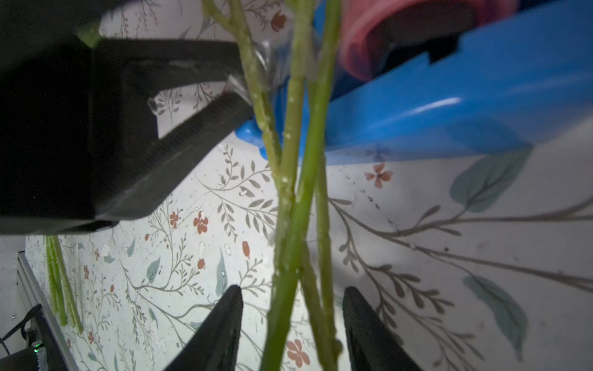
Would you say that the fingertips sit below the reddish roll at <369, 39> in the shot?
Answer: Yes.
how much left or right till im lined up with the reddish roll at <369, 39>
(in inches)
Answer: Right: 0.7 in.
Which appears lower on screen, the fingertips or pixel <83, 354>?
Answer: Pixel <83, 354>.
